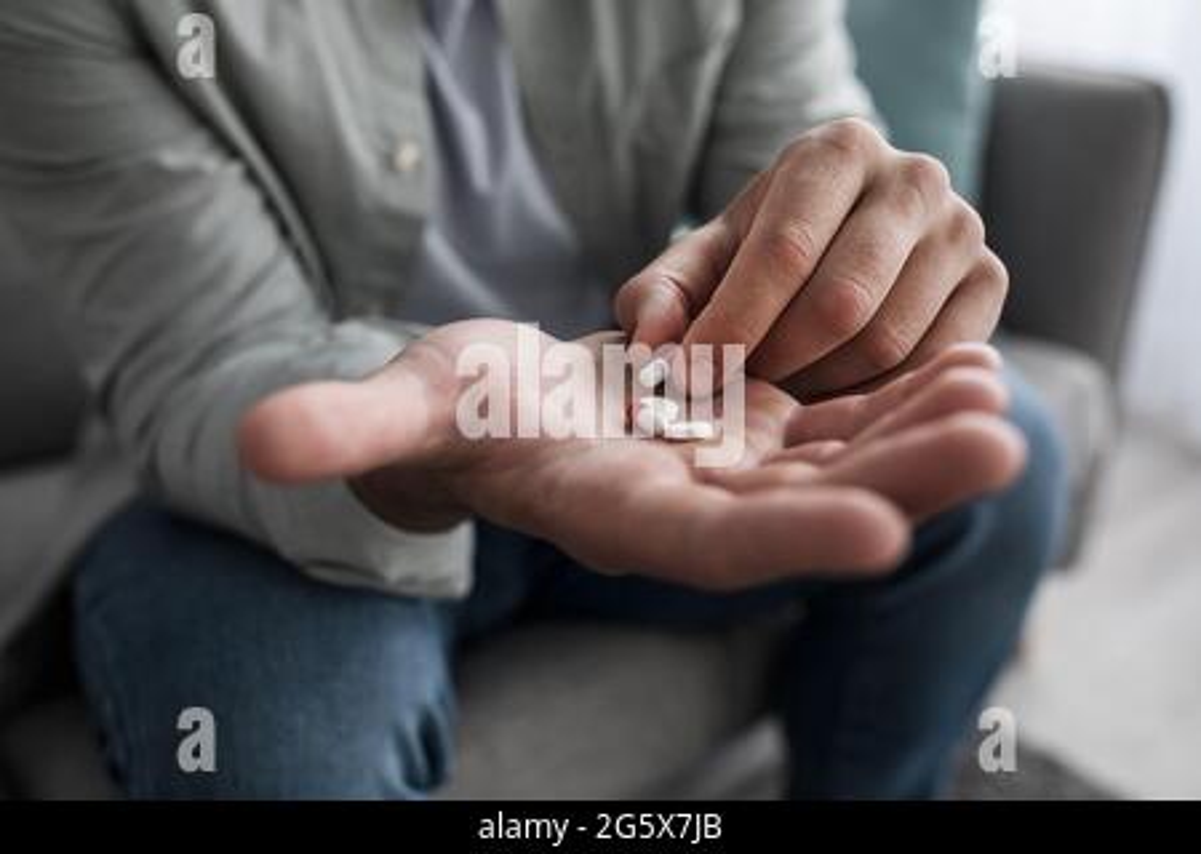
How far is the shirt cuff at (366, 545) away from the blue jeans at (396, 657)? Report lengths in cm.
6.1
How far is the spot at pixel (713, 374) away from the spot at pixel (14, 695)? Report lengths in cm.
44.0
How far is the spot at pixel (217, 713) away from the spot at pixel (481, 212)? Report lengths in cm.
23.8
